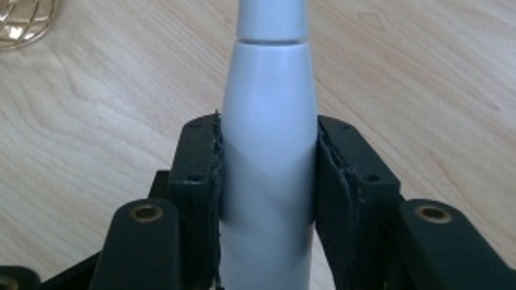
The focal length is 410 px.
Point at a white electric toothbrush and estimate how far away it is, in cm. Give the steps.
Location: (268, 118)
Edge pixels: (221, 122), (316, 123)
Apparent span = √((316 - 221)² + (123 - 122)²) = 95 px
Physical span ≈ 2.2 cm
Depth = focal length · physical span / apparent span = 410 · 2.2 / 95 = 9.5 cm
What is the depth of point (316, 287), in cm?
21.6
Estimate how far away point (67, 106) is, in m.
0.23
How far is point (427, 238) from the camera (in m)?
0.06
